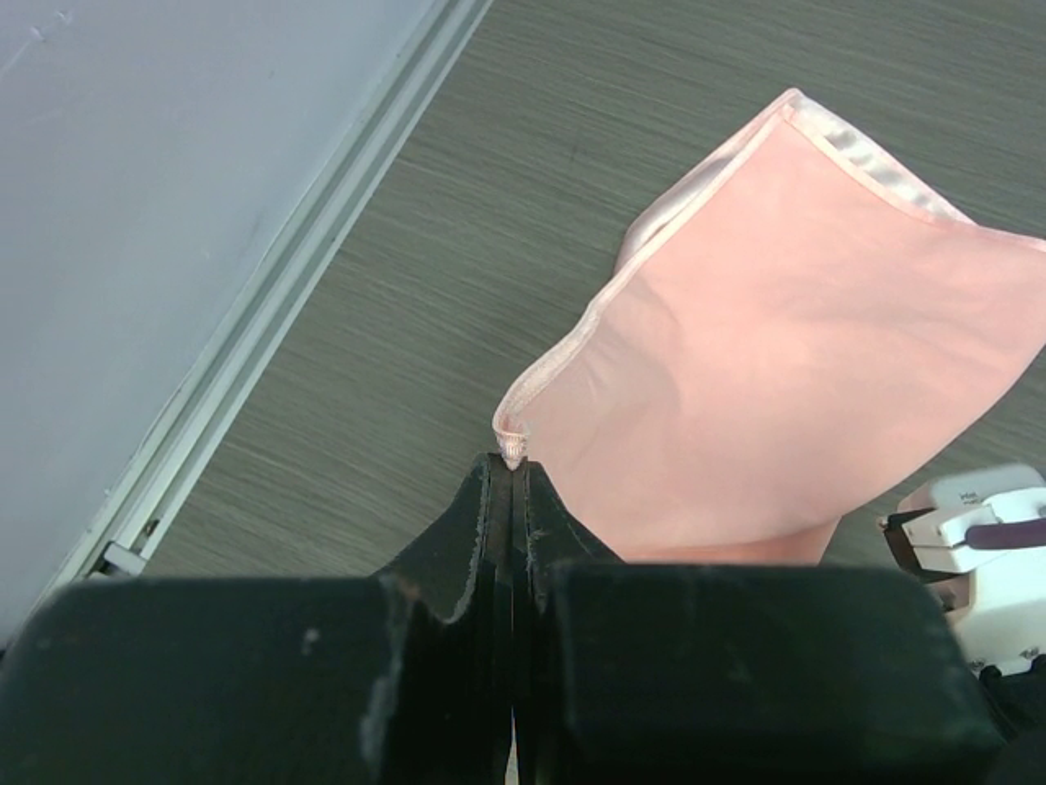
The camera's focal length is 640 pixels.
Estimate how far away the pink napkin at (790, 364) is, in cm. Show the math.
True span ≈ 22.6 cm
Edge pixels: (629, 233), (917, 467)
Span in the image = √((917 − 629)² + (467 − 233)²) = 371 px
Depth = focal length × true span ÷ span in the image = 640 × 22.6 ÷ 371 = 39.0 cm
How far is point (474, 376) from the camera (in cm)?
40.0
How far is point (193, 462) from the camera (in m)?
0.402
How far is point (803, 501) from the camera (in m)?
0.371
